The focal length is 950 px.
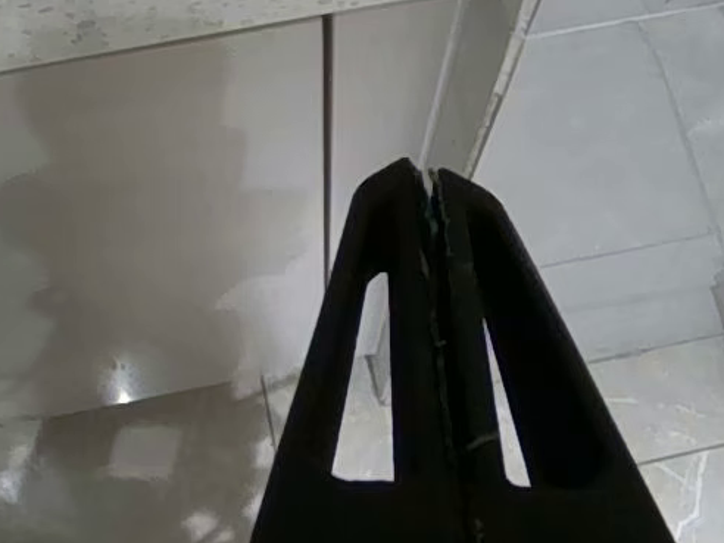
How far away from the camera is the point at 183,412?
1138mm

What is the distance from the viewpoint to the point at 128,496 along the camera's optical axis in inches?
44.17

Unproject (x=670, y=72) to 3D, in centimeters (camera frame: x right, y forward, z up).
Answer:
(13.9, 42.9, 9.0)

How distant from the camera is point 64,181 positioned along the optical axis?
1.411 ft

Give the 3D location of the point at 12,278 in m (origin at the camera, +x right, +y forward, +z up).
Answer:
(-0.205, 0.548, -0.004)

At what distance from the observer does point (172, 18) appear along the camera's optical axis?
30.9cm

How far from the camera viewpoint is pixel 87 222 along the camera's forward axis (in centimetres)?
48.8

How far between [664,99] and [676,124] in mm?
41

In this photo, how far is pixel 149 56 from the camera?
0.331 meters

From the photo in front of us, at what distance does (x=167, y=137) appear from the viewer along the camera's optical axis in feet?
1.336

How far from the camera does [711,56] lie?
0.419 m

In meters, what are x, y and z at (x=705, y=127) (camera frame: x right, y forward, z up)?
(0.181, 0.502, 0.076)

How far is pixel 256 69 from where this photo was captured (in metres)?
0.367

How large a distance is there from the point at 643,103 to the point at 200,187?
0.221 m
